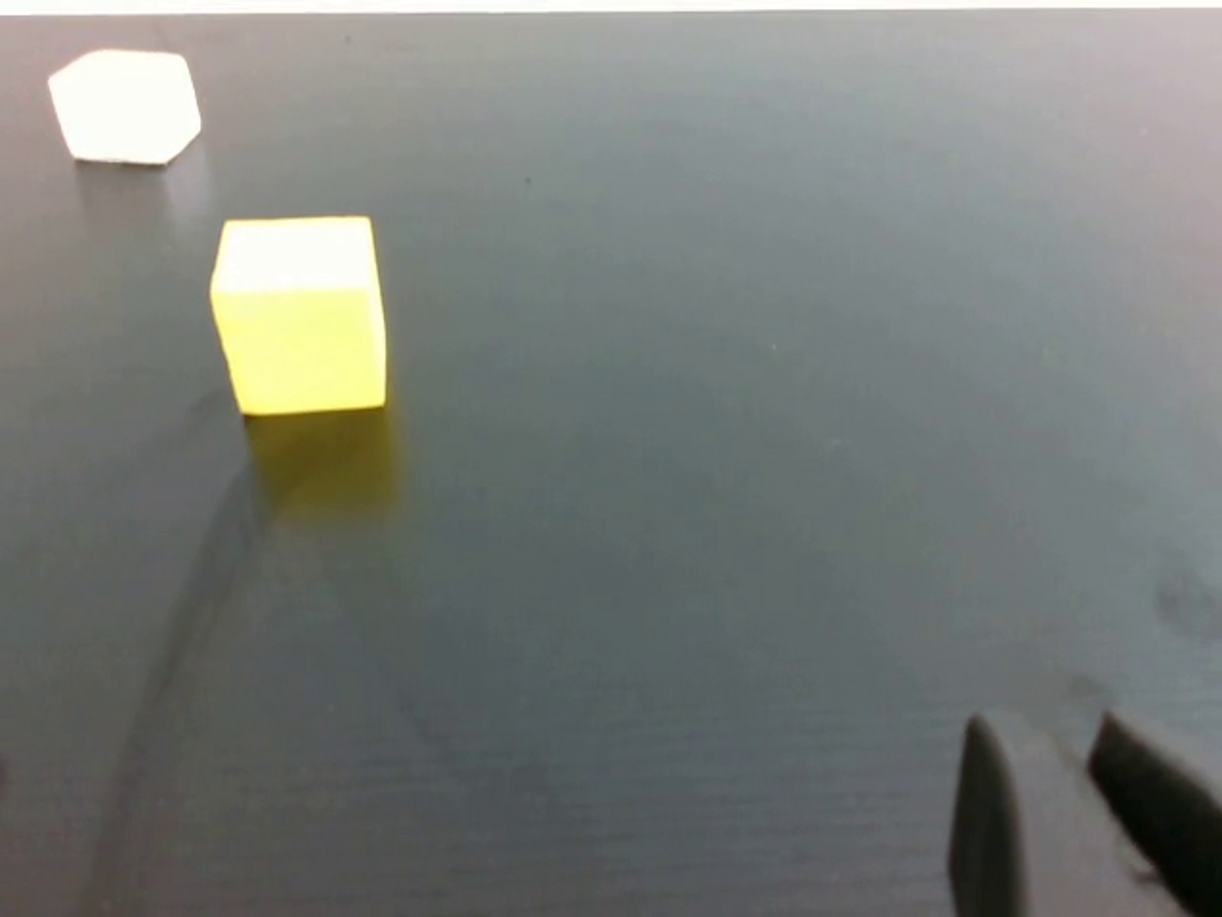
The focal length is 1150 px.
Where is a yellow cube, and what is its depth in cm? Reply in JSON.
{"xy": [298, 316], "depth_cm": 24.5}
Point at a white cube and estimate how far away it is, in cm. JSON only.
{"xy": [126, 106], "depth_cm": 34.4}
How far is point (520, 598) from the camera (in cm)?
21.8
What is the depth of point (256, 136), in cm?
36.8
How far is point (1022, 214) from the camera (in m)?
0.329
